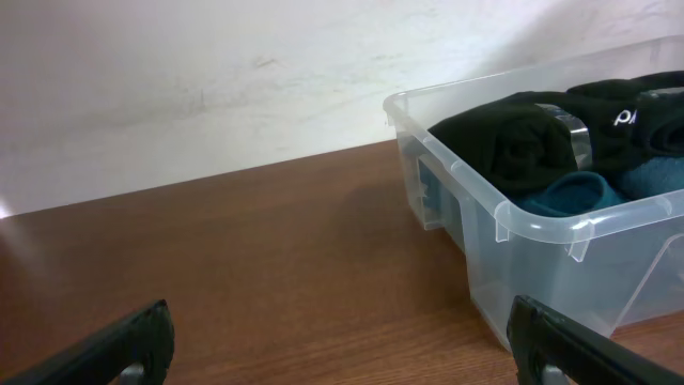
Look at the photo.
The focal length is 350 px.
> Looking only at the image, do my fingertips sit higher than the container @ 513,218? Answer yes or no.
No.
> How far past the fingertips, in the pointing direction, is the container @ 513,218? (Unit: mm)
91 millimetres.
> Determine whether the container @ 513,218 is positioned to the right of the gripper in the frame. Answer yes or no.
Yes.
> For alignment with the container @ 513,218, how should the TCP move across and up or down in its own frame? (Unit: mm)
Right by 92 millimetres, then down by 22 millimetres.
